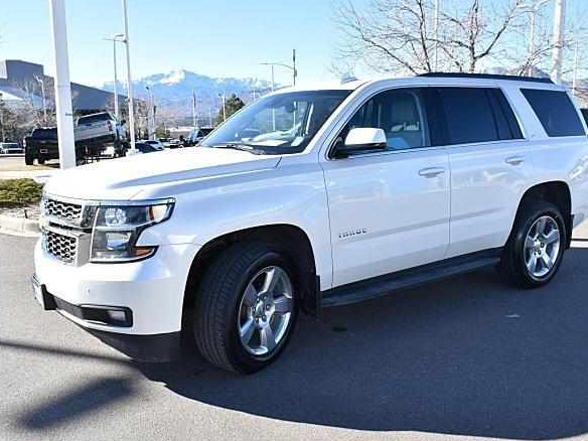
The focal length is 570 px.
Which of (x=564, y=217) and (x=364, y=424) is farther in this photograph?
(x=564, y=217)

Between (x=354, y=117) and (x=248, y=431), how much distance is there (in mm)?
2367

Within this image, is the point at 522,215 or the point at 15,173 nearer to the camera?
the point at 522,215

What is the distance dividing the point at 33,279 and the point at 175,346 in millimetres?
1300

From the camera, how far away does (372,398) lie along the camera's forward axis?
3.48 metres

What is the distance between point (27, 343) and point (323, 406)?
8.01 ft

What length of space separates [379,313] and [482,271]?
6.47ft

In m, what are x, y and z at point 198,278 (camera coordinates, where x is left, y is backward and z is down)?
(0.63, -3.76, 0.38)

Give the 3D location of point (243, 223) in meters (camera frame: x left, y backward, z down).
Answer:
(0.32, -3.56, 0.02)

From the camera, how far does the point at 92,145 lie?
21.6 metres

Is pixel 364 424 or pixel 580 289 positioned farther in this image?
pixel 580 289

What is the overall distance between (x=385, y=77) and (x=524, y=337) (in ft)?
7.73

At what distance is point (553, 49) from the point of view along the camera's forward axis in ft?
46.2

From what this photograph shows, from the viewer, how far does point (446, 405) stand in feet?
11.1

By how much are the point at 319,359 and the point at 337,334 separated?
0.52m

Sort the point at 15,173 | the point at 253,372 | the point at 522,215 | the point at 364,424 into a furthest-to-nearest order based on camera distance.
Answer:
the point at 15,173 → the point at 522,215 → the point at 253,372 → the point at 364,424

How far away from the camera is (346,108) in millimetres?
4255

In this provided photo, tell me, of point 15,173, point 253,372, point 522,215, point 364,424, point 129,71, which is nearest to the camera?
point 364,424

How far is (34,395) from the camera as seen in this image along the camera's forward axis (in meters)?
3.56

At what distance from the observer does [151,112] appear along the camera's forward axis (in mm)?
76872

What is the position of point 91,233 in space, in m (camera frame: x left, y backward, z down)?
(1.19, -3.36, 0.07)

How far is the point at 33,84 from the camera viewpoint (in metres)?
78.8

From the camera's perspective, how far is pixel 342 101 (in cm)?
435
